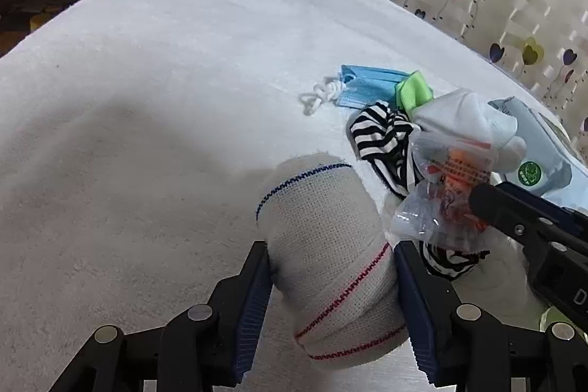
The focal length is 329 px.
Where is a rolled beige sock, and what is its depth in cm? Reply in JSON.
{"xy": [332, 250], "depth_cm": 10.1}
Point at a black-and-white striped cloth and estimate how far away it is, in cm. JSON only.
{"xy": [379, 137], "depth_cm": 21.3}
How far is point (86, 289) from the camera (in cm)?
9.8
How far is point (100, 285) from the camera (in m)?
0.102
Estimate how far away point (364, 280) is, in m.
0.098
